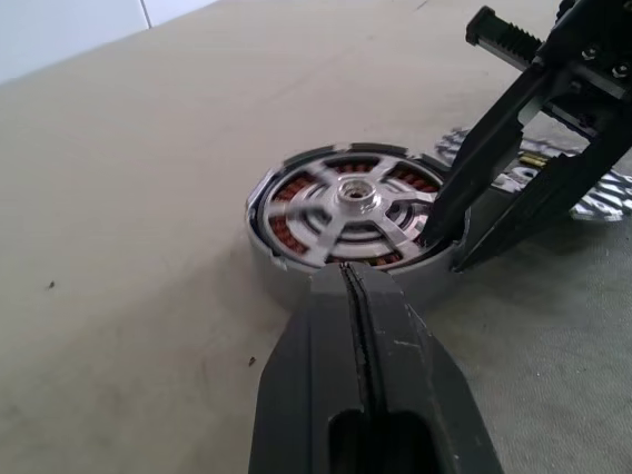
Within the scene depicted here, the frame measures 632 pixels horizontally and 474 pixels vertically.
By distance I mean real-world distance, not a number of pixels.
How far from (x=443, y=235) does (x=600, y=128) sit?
6.3 centimetres

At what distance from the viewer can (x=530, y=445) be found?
0.407 feet

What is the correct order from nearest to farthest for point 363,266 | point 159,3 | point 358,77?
point 363,266 < point 358,77 < point 159,3

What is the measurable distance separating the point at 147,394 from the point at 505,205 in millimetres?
145

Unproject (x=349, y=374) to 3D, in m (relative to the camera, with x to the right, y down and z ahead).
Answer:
(0.005, 0.019, 0.062)

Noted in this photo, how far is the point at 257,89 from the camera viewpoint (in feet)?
1.284

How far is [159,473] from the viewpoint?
134mm

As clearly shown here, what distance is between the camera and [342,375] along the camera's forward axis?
0.202 feet

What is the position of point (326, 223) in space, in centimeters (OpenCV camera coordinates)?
(0.4, -0.5, 17.4)

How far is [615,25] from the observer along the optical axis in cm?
13.5

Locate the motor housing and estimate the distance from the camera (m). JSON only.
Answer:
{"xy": [342, 231], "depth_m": 0.169}

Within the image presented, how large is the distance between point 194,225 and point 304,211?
3.29 inches

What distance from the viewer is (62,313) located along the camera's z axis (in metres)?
0.199

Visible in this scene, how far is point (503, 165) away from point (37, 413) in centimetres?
19.3

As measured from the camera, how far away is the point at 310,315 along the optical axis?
0.074 metres

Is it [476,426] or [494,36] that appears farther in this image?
[494,36]

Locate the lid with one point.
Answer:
(602, 187)

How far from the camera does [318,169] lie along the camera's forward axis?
0.201 meters

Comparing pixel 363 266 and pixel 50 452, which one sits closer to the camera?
pixel 363 266
